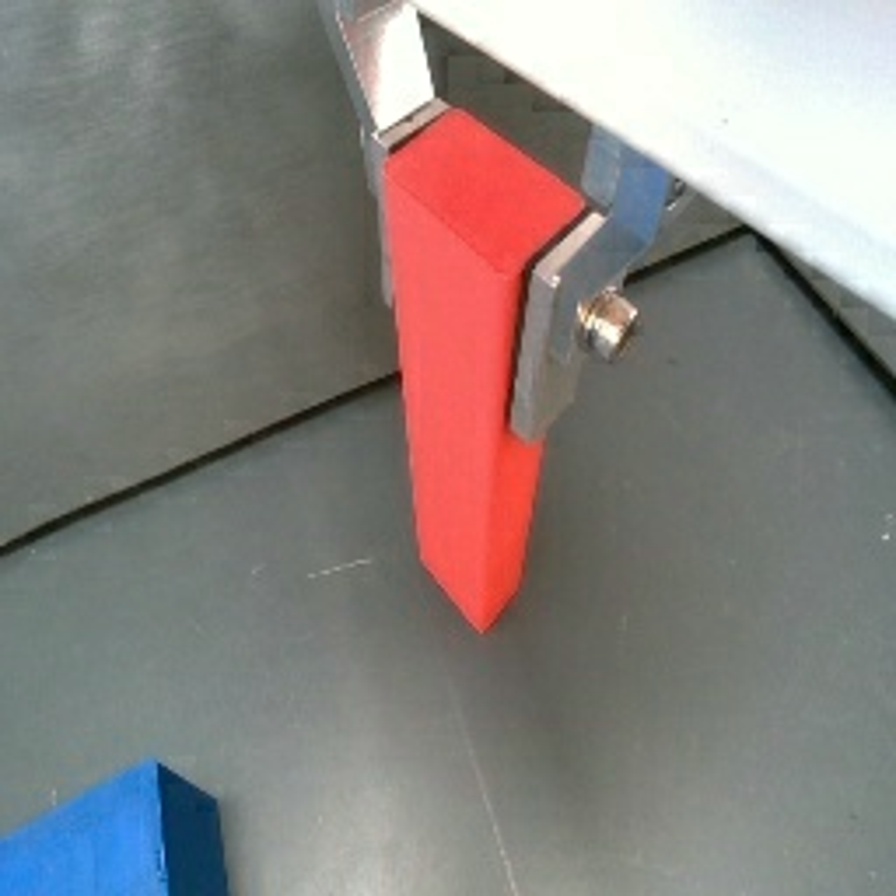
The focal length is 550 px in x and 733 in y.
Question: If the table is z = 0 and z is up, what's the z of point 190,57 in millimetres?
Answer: Its height is 107 millimeters.

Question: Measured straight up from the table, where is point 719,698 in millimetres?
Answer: It's 0 millimeters up.

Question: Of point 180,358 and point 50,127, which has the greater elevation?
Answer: It's point 50,127.

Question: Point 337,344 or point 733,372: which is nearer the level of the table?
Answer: Point 733,372 is lower.

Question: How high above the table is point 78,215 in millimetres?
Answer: Its height is 79 millimeters.

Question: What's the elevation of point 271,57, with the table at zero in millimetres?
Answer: It's 102 millimeters up.

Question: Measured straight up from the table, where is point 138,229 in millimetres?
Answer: Its height is 71 millimeters.

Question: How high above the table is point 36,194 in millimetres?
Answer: It's 87 millimeters up.

